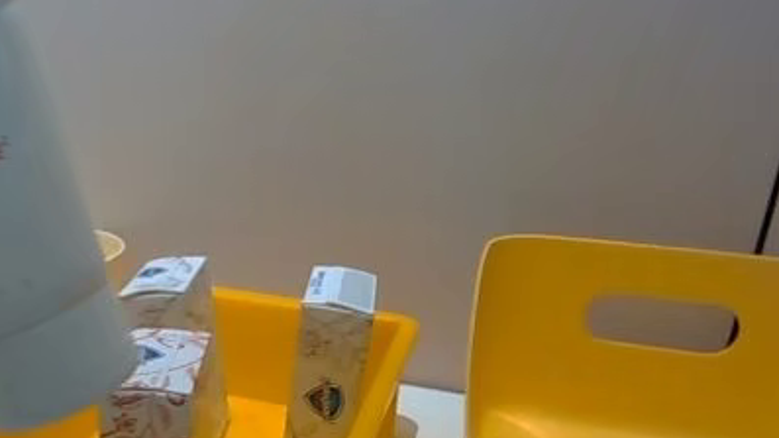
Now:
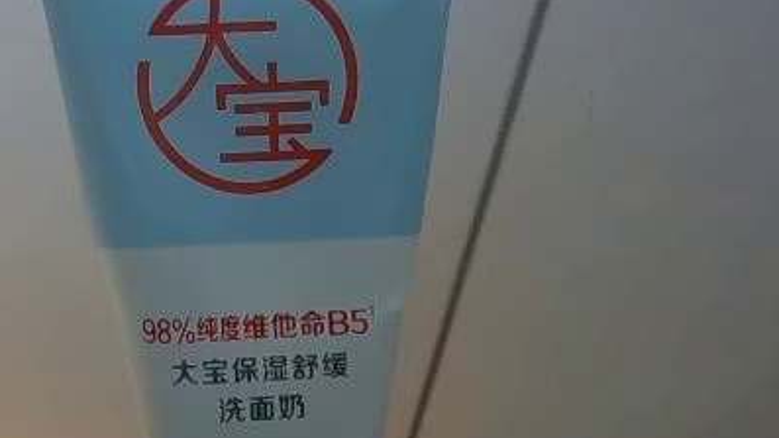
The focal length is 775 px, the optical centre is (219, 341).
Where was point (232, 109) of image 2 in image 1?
moved
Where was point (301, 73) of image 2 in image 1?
out of view
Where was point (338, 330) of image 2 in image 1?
moved
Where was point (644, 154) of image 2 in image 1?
out of view
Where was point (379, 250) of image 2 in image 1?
moved
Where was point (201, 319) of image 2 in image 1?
moved
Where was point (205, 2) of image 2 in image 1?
out of view
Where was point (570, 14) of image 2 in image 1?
out of view
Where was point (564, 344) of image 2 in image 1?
out of view
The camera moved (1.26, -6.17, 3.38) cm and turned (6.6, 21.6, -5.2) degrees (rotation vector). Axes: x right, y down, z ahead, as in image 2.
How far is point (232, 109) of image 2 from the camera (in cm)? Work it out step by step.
In image 1: it moved, so can't triangulate
Depth ≈ 10.6 cm
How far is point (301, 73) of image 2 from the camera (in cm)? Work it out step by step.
In image 1: out of view, so can't triangulate
Depth ≈ 10.3 cm
